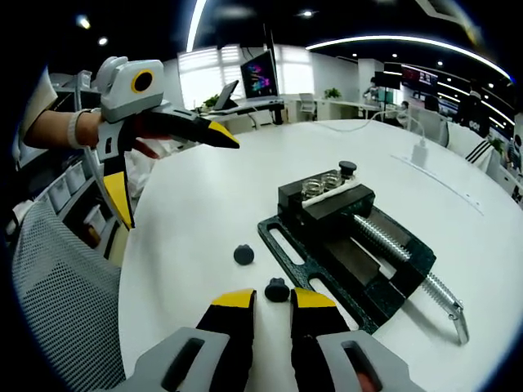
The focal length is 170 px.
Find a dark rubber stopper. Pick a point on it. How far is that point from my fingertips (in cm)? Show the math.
Where the fingertips would meet: at (274, 286), depth: about 12.5 cm
Dark rubber stopper: at (243, 255), depth: about 14.9 cm
Forward = object depth - fingertip depth = 14.9 - 12.5 = 2.4 cm
Right of the fingertips: about -2.7 cm
Down from the fingertips: about -1.9 cm
Total distance = sqrt(forward^2 + right^2 + down^2) = sqrt(2.4^2 + (-2.7)^2 + (-1.9)^2) = 4.1 cm
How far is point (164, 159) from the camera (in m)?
0.495
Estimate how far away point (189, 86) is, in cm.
301.0
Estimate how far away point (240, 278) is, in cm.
14.0
